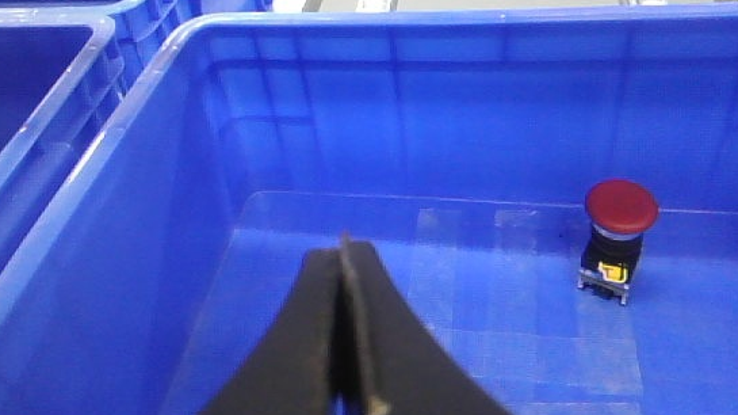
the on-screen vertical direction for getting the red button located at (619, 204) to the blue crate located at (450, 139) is up
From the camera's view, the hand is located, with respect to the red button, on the left.
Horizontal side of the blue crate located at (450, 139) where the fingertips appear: left
